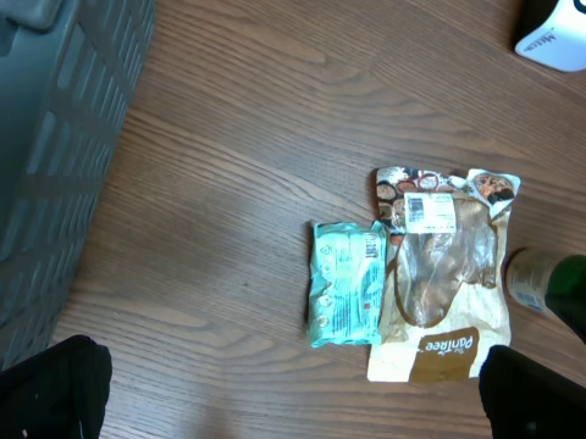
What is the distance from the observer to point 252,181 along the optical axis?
1.258ft

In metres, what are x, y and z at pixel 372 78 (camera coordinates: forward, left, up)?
(0.402, -0.081, 0.143)

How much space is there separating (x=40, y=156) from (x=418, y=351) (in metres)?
0.36

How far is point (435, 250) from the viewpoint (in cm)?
39.0

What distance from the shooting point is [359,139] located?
40.3 centimetres

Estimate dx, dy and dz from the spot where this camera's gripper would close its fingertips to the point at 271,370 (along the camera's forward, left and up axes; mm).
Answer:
(303, 21, -118)

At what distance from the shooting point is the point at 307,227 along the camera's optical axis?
1.302 feet

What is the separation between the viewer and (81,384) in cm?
8.7

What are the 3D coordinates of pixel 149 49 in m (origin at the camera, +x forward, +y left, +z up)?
(0.358, 0.130, 0.154)

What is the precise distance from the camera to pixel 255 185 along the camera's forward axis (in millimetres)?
385

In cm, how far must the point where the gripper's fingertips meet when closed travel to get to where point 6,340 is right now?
17.3

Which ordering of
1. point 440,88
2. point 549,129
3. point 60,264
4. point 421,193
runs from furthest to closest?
point 549,129 > point 440,88 > point 421,193 > point 60,264

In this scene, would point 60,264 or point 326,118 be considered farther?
point 326,118

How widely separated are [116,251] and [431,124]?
33.8cm

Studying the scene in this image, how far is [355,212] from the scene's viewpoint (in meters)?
0.41

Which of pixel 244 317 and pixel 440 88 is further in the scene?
pixel 440 88

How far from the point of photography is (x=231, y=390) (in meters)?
0.39

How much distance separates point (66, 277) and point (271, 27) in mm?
287

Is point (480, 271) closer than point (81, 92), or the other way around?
point (81, 92)

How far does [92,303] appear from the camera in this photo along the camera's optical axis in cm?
36.1

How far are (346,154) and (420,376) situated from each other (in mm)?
245

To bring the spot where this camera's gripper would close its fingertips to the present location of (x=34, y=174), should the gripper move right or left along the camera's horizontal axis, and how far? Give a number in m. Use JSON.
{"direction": "left", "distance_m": 0.101}

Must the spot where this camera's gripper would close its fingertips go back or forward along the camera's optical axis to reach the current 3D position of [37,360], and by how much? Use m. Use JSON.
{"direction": "back", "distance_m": 0.019}

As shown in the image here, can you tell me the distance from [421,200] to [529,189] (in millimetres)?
155

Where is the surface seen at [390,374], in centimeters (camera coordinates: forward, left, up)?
(41.5, -10.2, -16.4)

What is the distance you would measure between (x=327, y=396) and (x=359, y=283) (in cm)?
13.0

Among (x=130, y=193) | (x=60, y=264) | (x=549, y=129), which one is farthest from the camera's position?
(x=549, y=129)
